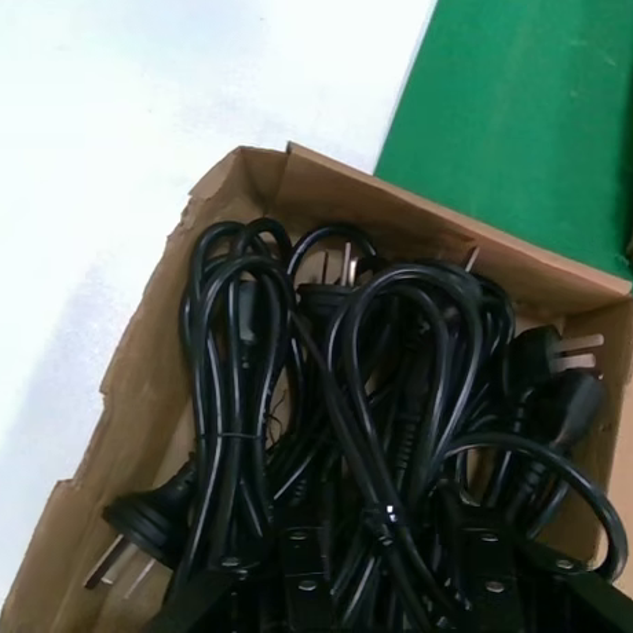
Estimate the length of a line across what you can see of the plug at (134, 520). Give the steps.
Real size ≈ 3.2 cm
Opposite edges: (102, 512), (186, 534)
Size in the image = √((186 - 102)² + (534 - 512)²) = 87 px
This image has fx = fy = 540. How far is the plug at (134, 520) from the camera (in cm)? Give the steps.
Depth = focal length · real size / size in the image = 540 · 3.2 / 87 = 19.9 cm
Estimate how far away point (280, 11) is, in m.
0.312
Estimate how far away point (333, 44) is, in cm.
31.6
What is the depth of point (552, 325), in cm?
27.0
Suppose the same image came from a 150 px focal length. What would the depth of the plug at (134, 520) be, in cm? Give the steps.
Depth = focal length · real size / size in the image = 150 · 3.2 / 87 = 5.5 cm
